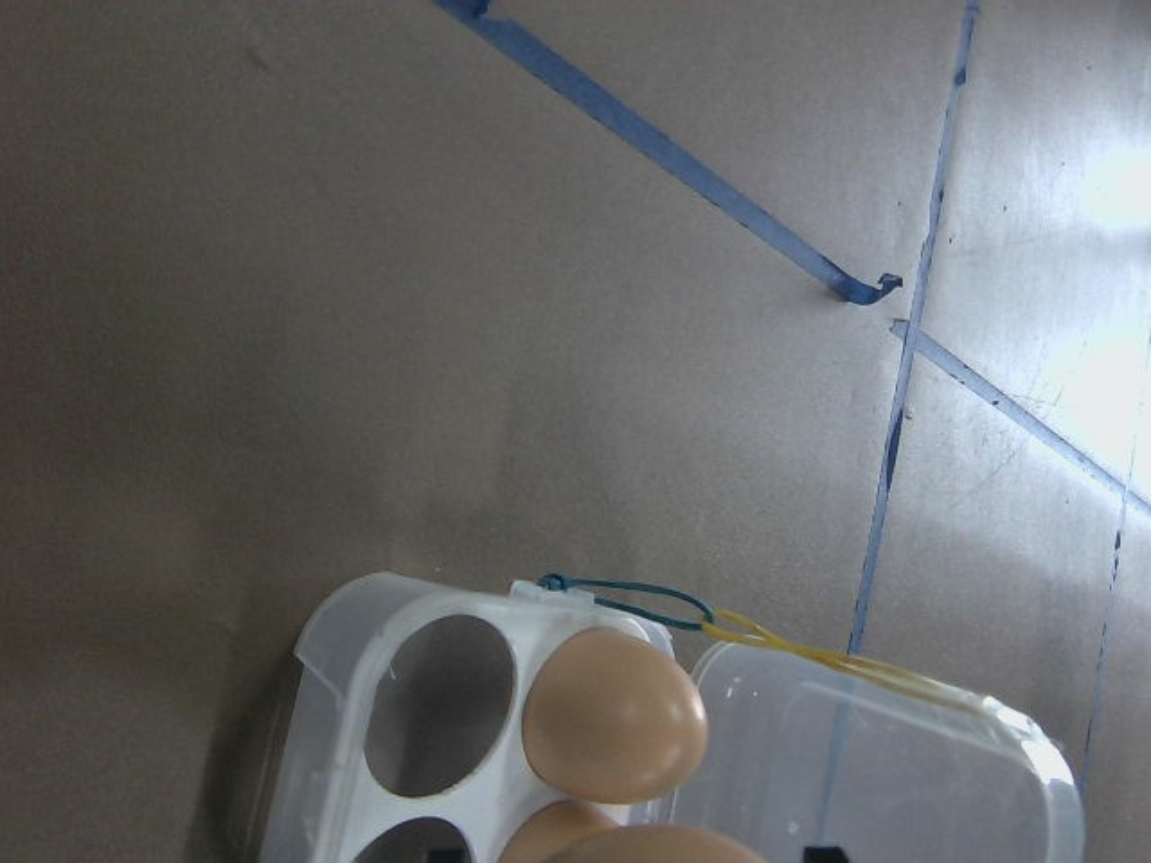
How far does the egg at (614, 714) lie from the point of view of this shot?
Around 20.4 centimeters.

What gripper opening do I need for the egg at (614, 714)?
Around 4.6 centimeters.

